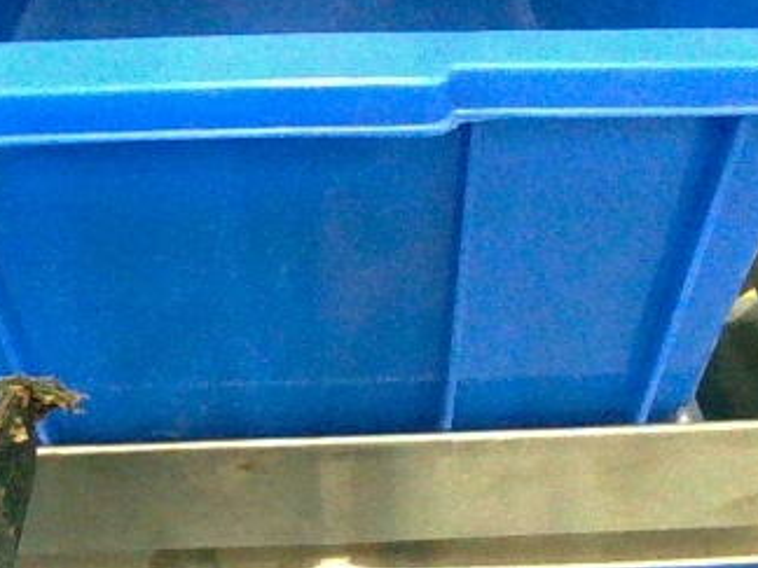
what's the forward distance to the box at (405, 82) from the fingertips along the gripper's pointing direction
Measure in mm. Approximately 116 mm.
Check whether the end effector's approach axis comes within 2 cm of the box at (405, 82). Yes.
